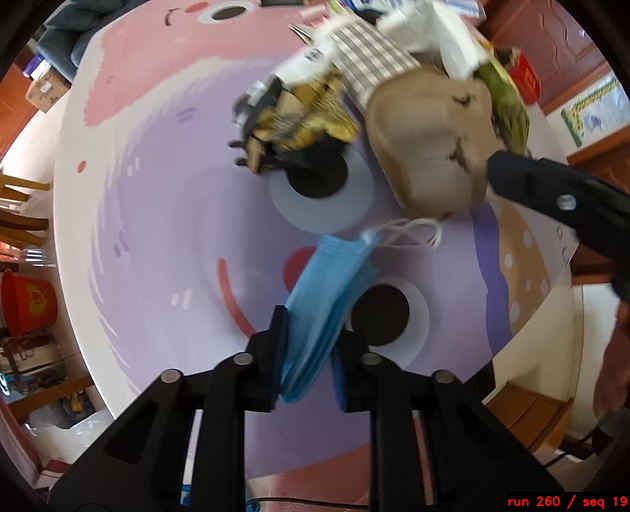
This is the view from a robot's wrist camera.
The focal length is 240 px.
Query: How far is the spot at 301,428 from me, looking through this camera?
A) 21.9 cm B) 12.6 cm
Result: B
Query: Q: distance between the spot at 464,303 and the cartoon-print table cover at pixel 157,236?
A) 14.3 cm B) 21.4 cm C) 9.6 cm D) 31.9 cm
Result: B
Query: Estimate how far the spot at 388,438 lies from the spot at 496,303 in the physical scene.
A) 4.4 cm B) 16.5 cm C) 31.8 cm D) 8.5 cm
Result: B
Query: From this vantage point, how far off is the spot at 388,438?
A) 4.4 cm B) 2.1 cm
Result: A
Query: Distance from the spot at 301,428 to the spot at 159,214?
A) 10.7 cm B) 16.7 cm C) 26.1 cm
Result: B
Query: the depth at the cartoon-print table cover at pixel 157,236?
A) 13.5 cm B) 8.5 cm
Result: A
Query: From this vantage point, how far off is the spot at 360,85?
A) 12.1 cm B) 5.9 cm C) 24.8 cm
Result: A
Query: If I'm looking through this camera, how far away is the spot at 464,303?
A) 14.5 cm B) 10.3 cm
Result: A
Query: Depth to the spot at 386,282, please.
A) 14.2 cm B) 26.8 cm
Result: A
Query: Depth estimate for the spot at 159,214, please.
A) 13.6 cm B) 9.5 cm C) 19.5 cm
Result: A
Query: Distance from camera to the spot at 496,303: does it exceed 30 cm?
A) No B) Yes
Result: A
